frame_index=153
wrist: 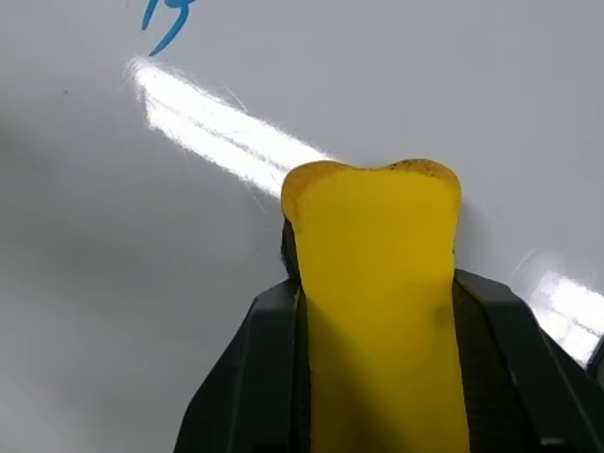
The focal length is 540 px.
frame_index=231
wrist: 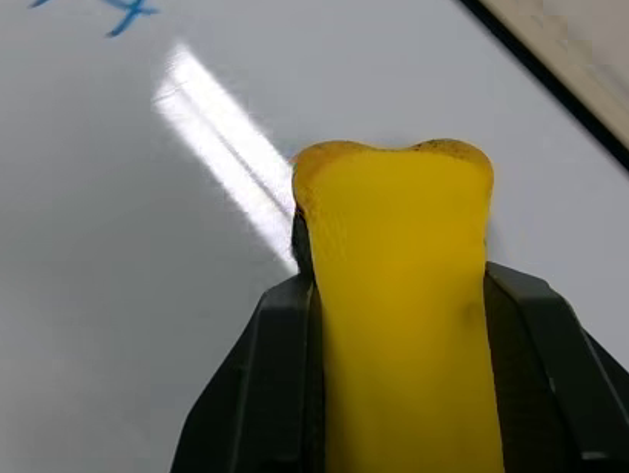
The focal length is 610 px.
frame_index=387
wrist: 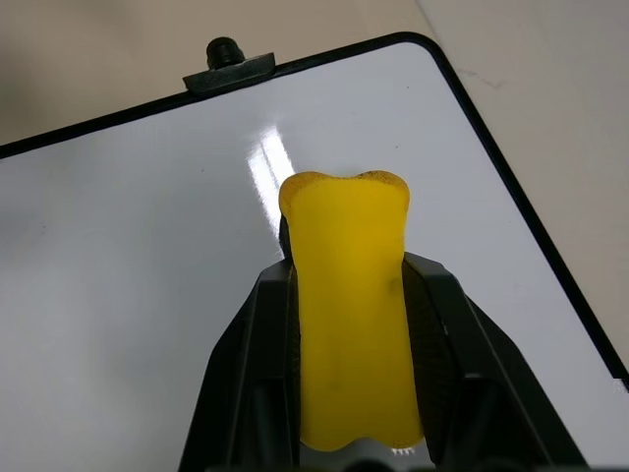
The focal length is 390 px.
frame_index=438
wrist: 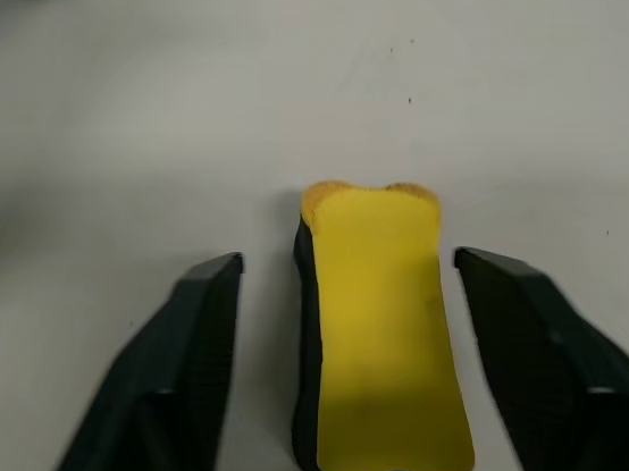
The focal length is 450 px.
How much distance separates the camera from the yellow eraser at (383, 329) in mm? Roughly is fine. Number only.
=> 98
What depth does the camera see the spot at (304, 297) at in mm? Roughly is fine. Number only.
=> 108
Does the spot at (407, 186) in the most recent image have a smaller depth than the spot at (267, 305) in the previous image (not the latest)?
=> No
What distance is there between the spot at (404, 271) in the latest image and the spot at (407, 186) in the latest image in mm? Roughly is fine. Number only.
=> 25
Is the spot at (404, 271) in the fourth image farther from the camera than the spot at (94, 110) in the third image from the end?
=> No
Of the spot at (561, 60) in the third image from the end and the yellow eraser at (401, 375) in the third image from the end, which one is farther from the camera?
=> spot at (561, 60) in the third image from the end
